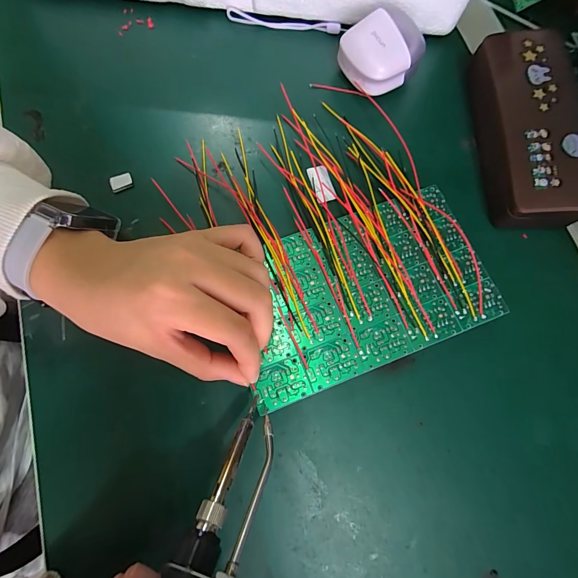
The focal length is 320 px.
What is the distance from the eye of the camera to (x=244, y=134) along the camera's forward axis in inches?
10.04

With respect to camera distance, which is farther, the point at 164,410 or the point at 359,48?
the point at 359,48

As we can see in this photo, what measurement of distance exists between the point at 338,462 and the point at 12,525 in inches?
11.14

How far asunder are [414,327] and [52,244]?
0.219 m

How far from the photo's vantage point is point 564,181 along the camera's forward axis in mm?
213

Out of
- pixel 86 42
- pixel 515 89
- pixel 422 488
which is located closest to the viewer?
pixel 422 488

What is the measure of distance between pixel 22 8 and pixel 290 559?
1.563ft

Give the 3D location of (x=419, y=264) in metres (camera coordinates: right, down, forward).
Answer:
(0.089, -0.017, 0.217)

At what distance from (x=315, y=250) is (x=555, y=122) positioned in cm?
18.9

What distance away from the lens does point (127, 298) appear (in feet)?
0.488

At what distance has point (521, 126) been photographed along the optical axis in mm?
225

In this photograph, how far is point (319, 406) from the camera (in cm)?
20.9

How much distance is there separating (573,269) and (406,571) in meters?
0.233

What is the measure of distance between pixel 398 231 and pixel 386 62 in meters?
0.131

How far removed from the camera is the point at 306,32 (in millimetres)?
283

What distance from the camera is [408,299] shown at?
0.692 ft

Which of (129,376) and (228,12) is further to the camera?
(228,12)

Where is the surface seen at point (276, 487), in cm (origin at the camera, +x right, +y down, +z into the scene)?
(-0.7, 12.1, 19.5)

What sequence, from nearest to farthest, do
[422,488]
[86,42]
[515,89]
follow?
[422,488], [515,89], [86,42]

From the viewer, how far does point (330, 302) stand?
0.210 m

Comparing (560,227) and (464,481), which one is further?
(560,227)

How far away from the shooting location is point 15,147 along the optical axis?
0.200 metres

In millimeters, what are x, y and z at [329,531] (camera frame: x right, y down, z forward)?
(24, 144, 190)
